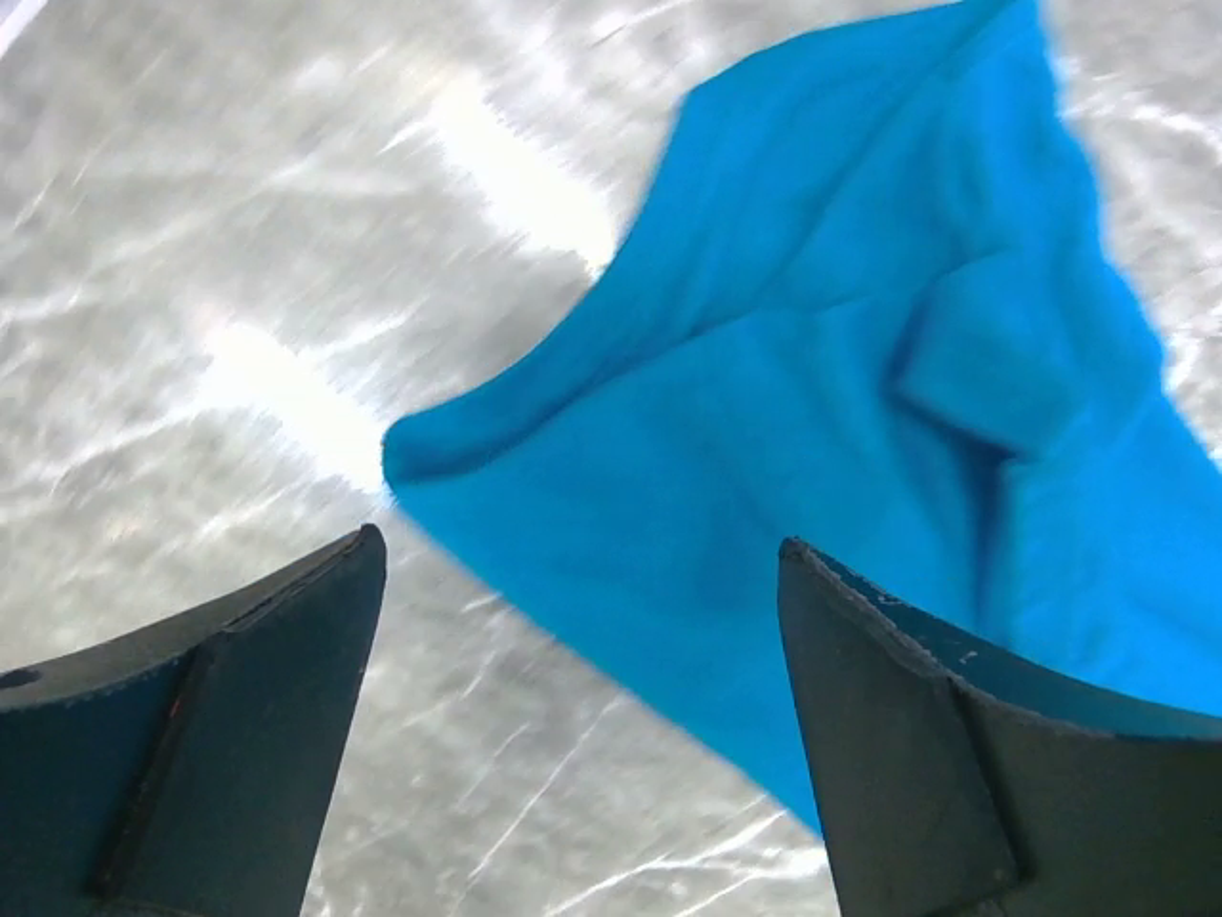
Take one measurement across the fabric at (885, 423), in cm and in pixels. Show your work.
Physical size ≈ 24.7 cm
Endpoints: (488, 580), (1145, 321)
Size in the image = √((1145 − 488)² + (580 − 321)²) = 706 px
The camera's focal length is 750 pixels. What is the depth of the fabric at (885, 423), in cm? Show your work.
Depth = focal length × physical size ÷ size in the image = 750 × 24.7 ÷ 706 = 26.2 cm
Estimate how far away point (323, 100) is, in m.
0.22
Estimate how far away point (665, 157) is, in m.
0.23
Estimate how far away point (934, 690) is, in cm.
7.8
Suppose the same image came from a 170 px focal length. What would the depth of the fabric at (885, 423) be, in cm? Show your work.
Depth = focal length × physical size ÷ size in the image = 170 × 24.7 ÷ 706 = 5.9 cm
